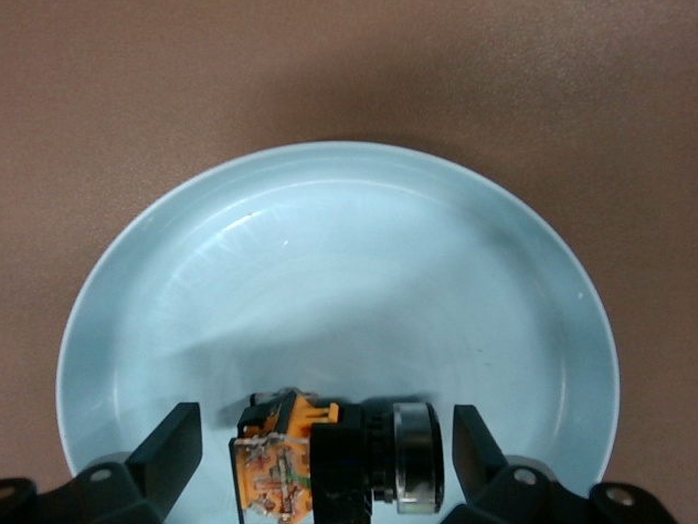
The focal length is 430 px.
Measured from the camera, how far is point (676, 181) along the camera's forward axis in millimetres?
145

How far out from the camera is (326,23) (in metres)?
0.132

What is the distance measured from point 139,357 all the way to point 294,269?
0.064m

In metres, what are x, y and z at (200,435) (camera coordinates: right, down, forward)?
(-0.053, 0.061, 0.151)

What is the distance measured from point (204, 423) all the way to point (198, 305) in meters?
0.048

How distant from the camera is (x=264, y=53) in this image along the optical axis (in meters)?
0.134

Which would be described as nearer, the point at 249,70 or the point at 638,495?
the point at 638,495

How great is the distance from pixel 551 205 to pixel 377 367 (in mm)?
84

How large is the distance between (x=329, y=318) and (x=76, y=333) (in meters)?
0.081

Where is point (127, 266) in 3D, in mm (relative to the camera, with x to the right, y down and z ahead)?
(-70, 2, 136)

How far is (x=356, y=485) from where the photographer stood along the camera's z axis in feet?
0.437

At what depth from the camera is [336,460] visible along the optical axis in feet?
0.437

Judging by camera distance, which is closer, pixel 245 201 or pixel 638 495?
pixel 638 495

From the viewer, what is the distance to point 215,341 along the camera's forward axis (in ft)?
0.501

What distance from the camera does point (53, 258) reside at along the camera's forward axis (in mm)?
149

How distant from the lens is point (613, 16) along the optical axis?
133 millimetres

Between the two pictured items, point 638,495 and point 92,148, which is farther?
point 92,148
